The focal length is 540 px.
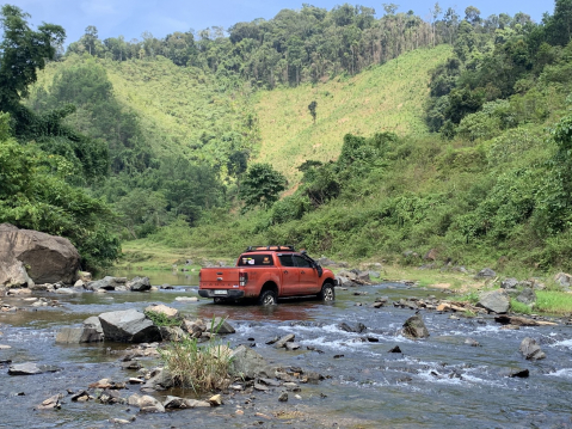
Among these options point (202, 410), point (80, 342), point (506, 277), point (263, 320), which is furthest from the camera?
point (506, 277)

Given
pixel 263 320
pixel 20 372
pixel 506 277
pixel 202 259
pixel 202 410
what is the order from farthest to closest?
1. pixel 202 259
2. pixel 506 277
3. pixel 263 320
4. pixel 20 372
5. pixel 202 410

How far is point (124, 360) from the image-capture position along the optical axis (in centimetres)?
912

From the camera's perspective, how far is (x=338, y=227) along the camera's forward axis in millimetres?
44607

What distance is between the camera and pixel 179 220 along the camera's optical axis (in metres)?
72.5

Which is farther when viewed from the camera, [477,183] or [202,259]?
[202,259]

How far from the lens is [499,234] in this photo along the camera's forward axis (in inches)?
1156

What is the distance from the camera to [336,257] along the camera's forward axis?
40947mm

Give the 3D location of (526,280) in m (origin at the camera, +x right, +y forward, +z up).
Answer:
(9.94, 22.02, -2.73)

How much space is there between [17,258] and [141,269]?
1749 centimetres

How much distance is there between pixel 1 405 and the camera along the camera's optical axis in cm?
658

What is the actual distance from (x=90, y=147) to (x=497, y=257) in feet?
99.0

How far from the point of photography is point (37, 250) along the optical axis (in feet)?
70.2

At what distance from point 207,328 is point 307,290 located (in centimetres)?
677

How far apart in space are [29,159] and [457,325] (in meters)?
21.8

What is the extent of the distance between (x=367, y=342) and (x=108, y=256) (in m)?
21.0

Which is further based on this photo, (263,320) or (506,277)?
(506,277)

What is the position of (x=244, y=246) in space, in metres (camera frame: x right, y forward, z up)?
(-4.01, 52.16, -3.14)

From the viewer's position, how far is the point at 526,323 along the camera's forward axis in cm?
1322

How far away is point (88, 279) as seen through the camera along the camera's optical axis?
82.4 ft

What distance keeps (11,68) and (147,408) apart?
3877cm

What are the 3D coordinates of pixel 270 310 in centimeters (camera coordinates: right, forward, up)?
(-47, 1652, -294)

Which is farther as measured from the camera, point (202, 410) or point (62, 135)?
point (62, 135)
